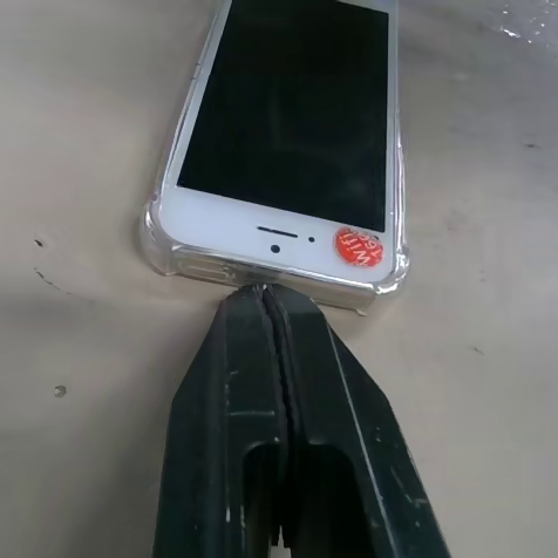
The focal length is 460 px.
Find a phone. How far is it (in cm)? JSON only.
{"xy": [280, 188], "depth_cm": 11.2}
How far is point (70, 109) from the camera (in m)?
0.126
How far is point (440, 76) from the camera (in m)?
0.157
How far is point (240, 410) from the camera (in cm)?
6.1
